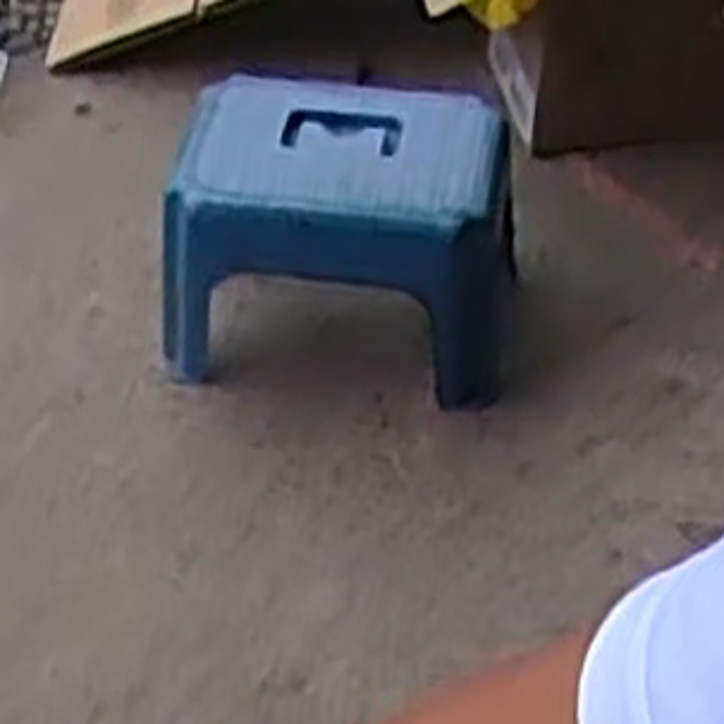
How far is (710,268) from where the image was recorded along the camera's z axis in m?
1.650

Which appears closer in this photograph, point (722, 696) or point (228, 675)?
point (722, 696)

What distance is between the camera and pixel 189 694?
1.284 meters

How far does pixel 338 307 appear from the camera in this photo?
146.5 centimetres

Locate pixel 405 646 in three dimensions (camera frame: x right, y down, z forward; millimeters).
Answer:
(32, 213, 1316)

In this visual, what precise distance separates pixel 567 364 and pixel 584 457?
0.126 m

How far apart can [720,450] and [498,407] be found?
0.623 feet

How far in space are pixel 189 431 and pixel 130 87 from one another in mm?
444

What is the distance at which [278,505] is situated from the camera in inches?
55.94

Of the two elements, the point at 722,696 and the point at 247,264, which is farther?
the point at 247,264

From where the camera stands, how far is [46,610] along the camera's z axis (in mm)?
1358

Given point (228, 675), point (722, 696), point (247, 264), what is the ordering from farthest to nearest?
point (247, 264) > point (228, 675) > point (722, 696)

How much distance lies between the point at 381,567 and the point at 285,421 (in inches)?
6.85

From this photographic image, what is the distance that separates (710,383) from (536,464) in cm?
17.9

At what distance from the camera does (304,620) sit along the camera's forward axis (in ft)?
4.388

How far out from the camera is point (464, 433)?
4.874ft

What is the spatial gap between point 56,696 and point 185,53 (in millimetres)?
711

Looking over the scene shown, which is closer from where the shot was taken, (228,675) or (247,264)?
(228,675)

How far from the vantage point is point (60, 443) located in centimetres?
146.9

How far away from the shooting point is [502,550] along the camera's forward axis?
1.384m

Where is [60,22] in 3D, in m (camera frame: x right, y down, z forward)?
(-0.317, -0.356, 1.879)

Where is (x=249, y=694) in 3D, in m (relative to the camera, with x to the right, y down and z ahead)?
(-0.083, 0.246, 1.296)

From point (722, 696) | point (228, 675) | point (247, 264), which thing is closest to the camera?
point (722, 696)
